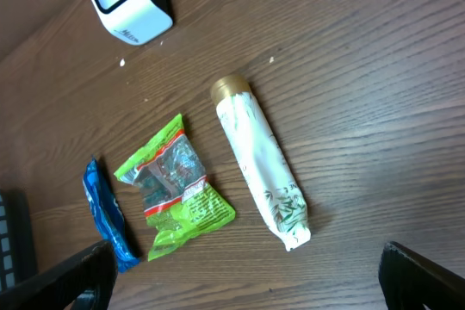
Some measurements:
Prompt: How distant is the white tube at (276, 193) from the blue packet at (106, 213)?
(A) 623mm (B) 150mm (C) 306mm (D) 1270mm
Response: C

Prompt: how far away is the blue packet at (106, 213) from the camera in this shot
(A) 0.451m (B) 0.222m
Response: A

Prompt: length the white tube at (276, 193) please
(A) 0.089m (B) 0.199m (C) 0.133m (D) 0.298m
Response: B

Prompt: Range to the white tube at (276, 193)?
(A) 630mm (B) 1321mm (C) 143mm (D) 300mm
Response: D

